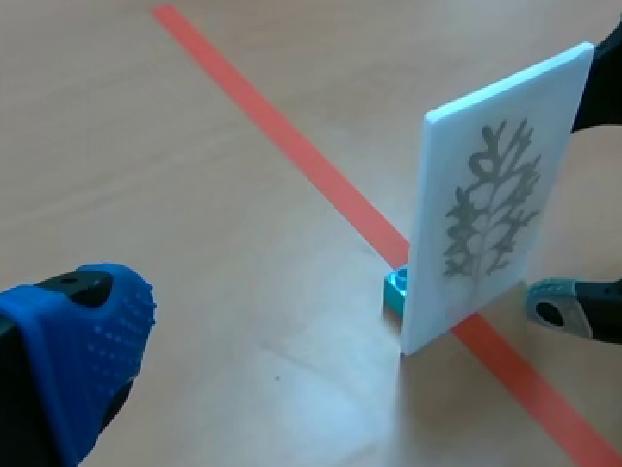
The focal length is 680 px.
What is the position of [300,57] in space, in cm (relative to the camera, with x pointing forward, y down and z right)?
(50.4, -12.8, -0.7)

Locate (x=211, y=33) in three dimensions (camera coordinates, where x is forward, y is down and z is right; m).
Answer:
(0.526, -0.151, -0.074)

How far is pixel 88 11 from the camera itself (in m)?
0.551

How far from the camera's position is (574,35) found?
51.6cm

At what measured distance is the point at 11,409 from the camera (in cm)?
8.7

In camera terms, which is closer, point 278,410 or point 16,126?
point 278,410

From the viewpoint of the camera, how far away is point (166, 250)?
1.283ft

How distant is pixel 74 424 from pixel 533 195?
250 mm

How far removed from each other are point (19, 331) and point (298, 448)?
0.788 feet

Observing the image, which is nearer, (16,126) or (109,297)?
(109,297)

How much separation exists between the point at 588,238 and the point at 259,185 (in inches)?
7.84

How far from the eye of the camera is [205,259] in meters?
0.386

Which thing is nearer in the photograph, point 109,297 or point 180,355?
point 109,297

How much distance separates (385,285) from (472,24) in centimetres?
27.5

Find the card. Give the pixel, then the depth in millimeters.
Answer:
(491,199), 284 millimeters

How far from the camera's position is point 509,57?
498 millimetres

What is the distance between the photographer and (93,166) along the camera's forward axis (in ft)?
1.435

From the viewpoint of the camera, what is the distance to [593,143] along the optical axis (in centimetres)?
43.6
